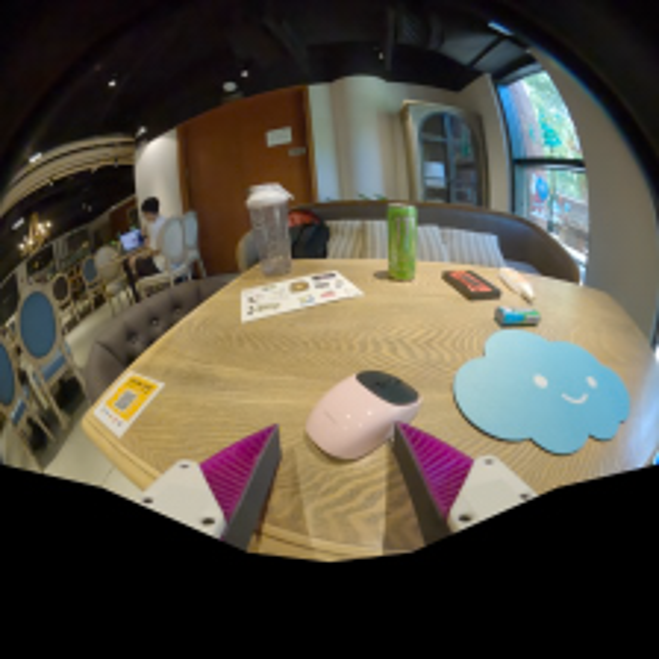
### How far off is the spot at pixel 504,157 from whoever took this picture?
1.532m.

### How far off is the spot at pixel 222,442 from whoever took this picture?
0.205m.

### At what distance from the camera does the spot at pixel 180,445 appear?
0.198m.

### How far from the camera would you say the spot at pixel 348,433 is?
0.183m.

### Tell me which of the spot at pixel 481,236 and the spot at pixel 501,422 is more distant from the lens.
The spot at pixel 481,236.

### depth of the spot at pixel 516,436
0.168m.

